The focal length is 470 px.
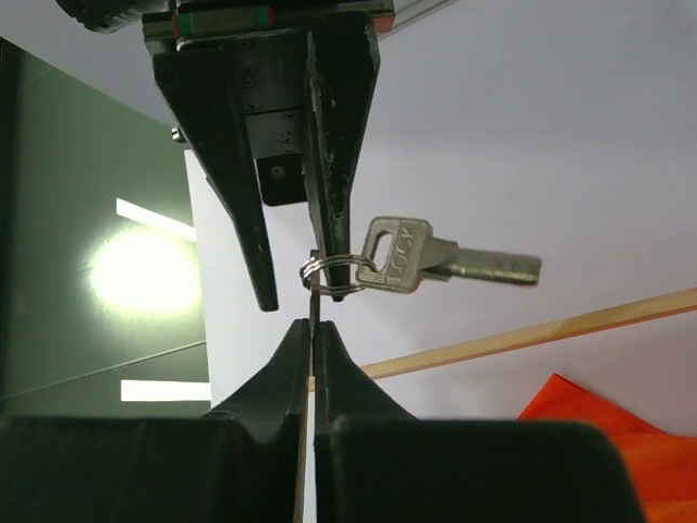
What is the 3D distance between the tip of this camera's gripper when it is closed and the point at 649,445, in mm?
582

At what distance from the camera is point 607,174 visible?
2.237 feet

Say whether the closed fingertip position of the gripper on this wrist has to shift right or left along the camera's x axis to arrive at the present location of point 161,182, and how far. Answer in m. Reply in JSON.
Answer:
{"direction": "left", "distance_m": 0.880}

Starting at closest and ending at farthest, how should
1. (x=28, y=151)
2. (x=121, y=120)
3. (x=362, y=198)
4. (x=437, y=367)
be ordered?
(x=437, y=367) < (x=362, y=198) < (x=121, y=120) < (x=28, y=151)

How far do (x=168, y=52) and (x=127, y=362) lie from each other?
214.6 cm

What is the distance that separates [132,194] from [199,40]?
93.40 inches

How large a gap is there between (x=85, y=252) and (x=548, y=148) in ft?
7.628

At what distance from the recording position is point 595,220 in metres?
0.674

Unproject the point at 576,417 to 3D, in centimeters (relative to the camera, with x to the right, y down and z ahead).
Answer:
(29.1, 20.0, 60.9)

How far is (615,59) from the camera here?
71.4cm

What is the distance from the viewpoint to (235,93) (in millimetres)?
148

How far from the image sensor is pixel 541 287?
68.3cm

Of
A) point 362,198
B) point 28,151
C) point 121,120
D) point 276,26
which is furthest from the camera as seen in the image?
point 28,151

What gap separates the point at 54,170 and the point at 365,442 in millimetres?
3171

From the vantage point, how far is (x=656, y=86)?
0.680 meters

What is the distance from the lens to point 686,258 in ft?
2.021

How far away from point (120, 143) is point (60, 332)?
40.52 inches

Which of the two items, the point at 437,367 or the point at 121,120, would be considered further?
the point at 121,120

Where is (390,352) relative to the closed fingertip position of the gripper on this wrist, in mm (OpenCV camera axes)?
(77, 127, 611)

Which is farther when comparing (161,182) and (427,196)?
(161,182)

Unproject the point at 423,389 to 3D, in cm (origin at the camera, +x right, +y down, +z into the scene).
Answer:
(11.3, 19.6, 72.0)

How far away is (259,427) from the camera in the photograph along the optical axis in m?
0.066

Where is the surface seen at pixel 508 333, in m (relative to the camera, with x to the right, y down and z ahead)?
(0.227, 0.104, 0.681)

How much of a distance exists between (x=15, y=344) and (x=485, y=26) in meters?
2.790

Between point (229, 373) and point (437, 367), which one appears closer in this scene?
point (437, 367)

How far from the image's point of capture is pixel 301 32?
0.148 m

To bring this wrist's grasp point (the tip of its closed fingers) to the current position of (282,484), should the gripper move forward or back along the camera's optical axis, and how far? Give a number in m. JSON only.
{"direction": "back", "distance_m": 0.097}
